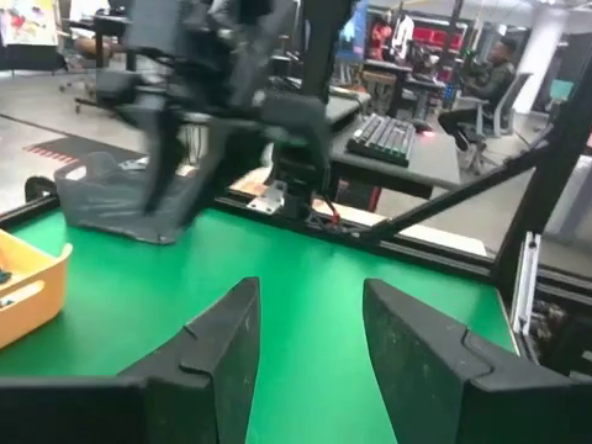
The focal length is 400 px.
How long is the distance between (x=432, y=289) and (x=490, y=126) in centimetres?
369.4

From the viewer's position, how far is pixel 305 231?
703mm

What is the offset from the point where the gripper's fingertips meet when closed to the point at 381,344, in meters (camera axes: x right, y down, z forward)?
(0.015, 0.008, -0.018)

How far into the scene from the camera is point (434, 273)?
0.660 meters

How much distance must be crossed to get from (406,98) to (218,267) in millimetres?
3472

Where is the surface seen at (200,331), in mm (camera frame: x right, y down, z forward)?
(-17, 20, 72)

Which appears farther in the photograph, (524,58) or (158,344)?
(524,58)

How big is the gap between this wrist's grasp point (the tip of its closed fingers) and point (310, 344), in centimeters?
37.0

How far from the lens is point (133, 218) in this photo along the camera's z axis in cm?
58.6

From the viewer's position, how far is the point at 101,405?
1.34 inches

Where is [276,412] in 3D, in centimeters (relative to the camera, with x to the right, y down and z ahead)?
(-1.8, 17.8, 37.0)

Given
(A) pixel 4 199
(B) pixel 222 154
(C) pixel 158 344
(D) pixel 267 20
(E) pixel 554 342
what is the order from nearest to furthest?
(B) pixel 222 154, (D) pixel 267 20, (C) pixel 158 344, (E) pixel 554 342, (A) pixel 4 199

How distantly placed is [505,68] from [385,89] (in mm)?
1183

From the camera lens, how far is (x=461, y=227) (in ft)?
9.375

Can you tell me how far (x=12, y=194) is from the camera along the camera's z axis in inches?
96.37

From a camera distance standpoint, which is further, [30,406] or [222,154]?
[222,154]

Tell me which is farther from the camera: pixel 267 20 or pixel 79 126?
pixel 79 126

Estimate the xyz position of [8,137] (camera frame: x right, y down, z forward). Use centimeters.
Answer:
(-245.2, -72.0, 326.7)

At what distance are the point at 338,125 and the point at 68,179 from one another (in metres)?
0.720

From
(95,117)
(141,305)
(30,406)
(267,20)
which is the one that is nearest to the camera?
(30,406)

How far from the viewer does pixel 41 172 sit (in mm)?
2784

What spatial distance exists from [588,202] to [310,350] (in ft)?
11.215

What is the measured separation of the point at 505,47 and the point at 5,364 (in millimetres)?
4675

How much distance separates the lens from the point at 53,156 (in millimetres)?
3060

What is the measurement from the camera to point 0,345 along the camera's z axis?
0.366 metres

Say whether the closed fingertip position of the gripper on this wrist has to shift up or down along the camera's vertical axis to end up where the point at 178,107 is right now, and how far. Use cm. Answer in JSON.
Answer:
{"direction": "up", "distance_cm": 10.5}

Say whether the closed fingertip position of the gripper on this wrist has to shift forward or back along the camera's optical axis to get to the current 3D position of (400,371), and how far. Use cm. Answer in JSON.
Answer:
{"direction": "back", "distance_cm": 2.7}
